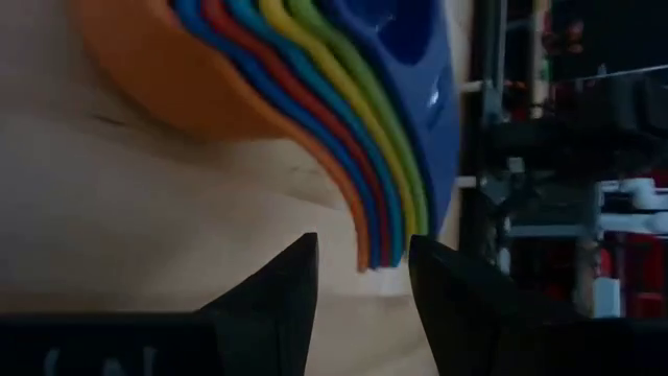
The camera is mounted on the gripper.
Question: pixel (108, 33) further than 0.05 m from cam
Answer: Yes

Question: pixel (6, 190) further than 0.061 m from cam
Answer: Yes

Question: pixel (346, 252) further than 0.1 m from cam
Answer: Yes

Question: pixel (374, 80) further than 0.2 m from cam
Answer: No

Question: pixel (548, 186) further than 0.55 m from cam
Answer: No

Question: pixel (207, 294) further than 0.2 m from cam
Answer: No

Question: What's the distance to pixel (643, 50) from the camera position? Answer in meters.
Answer: 2.412 m

